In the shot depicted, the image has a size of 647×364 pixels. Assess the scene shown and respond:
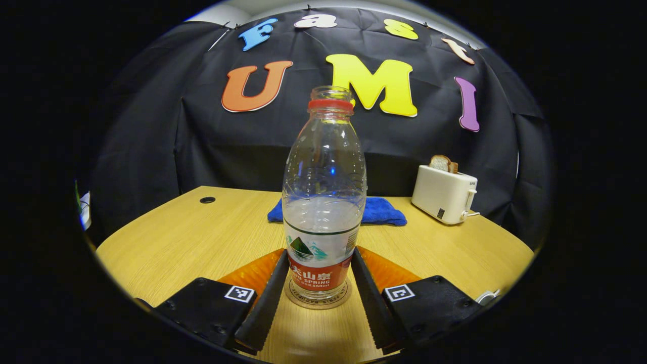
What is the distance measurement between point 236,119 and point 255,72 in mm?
249

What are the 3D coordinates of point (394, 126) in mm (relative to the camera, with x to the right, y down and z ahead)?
(240, -226, 467)

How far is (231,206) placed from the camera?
1.258 ft

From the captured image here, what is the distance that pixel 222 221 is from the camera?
0.30m

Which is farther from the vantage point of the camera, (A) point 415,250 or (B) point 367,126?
(B) point 367,126

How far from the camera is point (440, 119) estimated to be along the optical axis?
0.45 m

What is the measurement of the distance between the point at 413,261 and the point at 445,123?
585 mm

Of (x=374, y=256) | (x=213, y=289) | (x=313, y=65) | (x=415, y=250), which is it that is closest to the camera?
(x=213, y=289)

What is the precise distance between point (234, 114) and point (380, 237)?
2.098 feet

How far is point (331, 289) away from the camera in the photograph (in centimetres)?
12.6

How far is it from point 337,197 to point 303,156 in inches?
1.34

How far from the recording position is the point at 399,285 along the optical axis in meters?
0.08

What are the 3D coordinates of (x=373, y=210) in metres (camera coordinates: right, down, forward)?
(0.120, 0.063, 0.364)

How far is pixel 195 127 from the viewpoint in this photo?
48.0cm

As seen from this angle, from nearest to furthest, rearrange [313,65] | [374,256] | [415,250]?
1. [374,256]
2. [415,250]
3. [313,65]

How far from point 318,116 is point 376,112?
467mm

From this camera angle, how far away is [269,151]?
50.6 centimetres

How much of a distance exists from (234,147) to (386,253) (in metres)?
0.58

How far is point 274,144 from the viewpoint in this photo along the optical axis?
498 mm

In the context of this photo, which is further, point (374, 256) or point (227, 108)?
point (227, 108)

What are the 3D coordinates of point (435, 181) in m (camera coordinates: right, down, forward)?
(0.315, -0.016, 0.373)

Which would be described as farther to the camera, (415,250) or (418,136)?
(418,136)

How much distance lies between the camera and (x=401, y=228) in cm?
33.1
